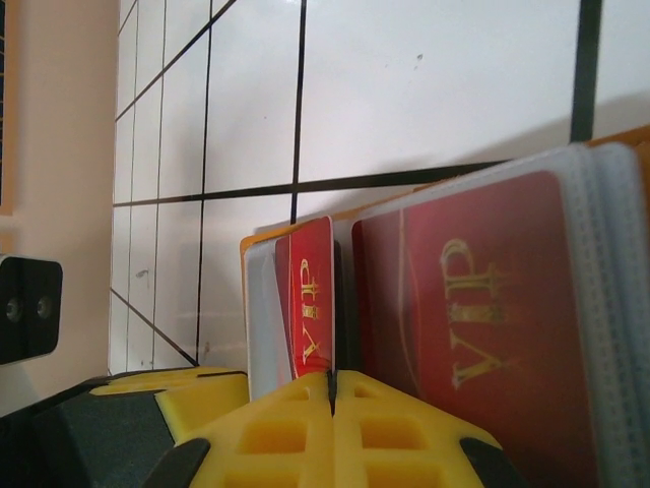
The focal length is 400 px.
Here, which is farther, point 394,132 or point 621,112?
point 394,132

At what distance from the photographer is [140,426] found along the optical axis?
14.3cm

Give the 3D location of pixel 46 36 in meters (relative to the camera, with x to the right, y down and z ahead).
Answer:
(-0.345, -0.263, 0.493)

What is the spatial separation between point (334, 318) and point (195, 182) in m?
0.179

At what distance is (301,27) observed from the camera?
0.153m

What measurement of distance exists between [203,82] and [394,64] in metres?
0.161

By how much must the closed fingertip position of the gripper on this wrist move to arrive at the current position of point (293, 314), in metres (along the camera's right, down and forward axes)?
(-0.011, -0.015, 0.026)

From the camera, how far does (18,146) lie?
0.482m

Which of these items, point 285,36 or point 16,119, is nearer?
point 285,36

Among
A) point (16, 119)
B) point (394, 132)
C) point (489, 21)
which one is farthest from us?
point (16, 119)

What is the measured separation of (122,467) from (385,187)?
133 millimetres

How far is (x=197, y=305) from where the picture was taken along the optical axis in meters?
0.239

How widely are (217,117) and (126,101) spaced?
10.70 inches

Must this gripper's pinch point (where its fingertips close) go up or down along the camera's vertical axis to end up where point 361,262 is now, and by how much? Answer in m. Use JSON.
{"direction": "up", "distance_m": 0.031}

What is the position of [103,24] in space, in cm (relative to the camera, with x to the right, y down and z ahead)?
(-29.4, -29.6, 52.7)

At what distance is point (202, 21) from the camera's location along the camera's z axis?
0.789 feet

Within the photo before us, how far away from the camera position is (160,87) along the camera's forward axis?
31.5 centimetres

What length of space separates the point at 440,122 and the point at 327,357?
0.214 ft

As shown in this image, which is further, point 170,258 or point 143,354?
point 143,354

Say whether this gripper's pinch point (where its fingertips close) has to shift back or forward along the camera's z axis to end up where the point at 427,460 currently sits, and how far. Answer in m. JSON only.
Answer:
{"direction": "back", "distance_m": 0.035}

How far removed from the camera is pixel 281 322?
0.127 meters

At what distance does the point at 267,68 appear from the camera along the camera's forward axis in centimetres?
17.4

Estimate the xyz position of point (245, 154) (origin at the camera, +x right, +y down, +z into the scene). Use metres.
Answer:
(-0.038, -0.045, 0.190)

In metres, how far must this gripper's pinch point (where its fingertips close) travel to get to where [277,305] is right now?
0.044

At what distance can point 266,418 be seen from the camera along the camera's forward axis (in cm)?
7.0

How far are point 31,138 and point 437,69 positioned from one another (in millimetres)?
556

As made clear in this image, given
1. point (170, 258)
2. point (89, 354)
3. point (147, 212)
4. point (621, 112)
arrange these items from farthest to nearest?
point (89, 354) → point (147, 212) → point (170, 258) → point (621, 112)
